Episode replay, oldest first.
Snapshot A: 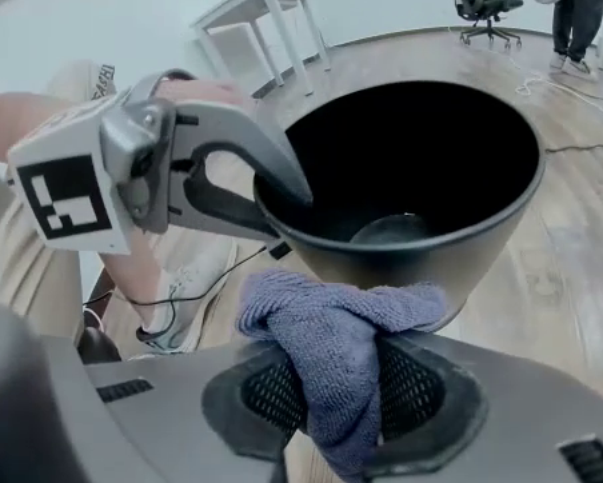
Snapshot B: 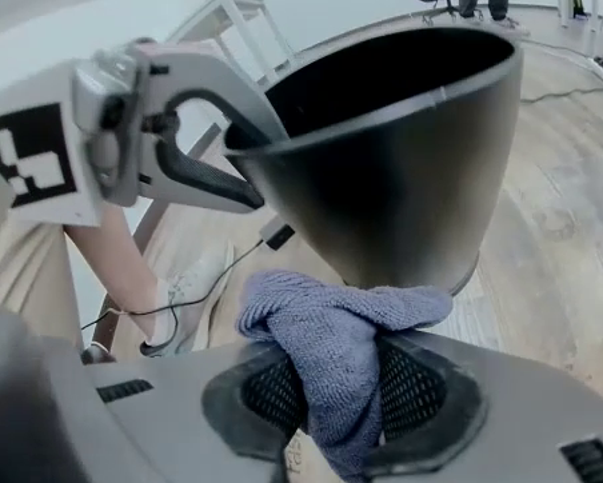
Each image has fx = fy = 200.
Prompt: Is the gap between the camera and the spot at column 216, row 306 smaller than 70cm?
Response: yep

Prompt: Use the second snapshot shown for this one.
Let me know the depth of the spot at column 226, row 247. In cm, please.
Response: Along the camera's viewing axis, the spot at column 226, row 247 is 49.7cm out.

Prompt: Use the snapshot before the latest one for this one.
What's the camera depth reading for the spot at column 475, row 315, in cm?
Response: By my estimate, the spot at column 475, row 315 is 21.3cm from the camera.

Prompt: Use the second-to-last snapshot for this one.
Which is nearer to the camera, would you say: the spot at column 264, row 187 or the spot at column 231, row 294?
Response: Out of the spot at column 264, row 187 and the spot at column 231, row 294, closest to the camera is the spot at column 264, row 187.

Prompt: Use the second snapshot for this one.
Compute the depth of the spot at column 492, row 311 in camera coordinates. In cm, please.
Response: In camera coordinates, the spot at column 492, row 311 has a depth of 17.1cm.

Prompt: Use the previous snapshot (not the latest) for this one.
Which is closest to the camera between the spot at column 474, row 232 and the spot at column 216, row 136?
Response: Looking at the spot at column 474, row 232 and the spot at column 216, row 136, the camera sits closer to the spot at column 474, row 232.

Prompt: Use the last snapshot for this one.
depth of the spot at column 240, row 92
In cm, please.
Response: Along the camera's viewing axis, the spot at column 240, row 92 is 10.9cm out.

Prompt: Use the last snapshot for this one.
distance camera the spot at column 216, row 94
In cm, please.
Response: The spot at column 216, row 94 lies at roughly 10.4cm from the camera.

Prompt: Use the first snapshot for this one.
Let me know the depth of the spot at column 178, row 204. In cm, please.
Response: The spot at column 178, row 204 sits 14.9cm from the camera.

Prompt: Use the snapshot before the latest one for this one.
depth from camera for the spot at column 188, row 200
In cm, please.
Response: The camera sees the spot at column 188, row 200 at a depth of 15.0cm.

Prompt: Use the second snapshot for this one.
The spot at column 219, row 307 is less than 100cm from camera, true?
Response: yep

